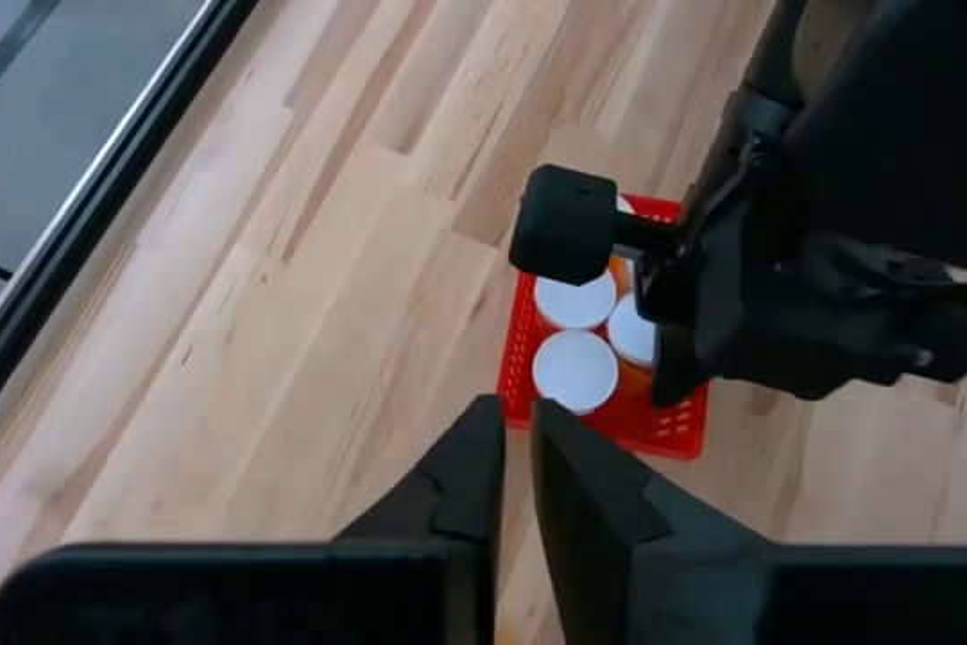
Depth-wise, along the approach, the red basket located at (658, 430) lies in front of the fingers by 18 centimeters.
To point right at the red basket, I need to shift 9 centimeters right and 10 centimeters down.
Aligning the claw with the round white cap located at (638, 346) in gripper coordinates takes 8 centimeters right and 6 centimeters down.
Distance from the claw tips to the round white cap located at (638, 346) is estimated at 22 centimeters.
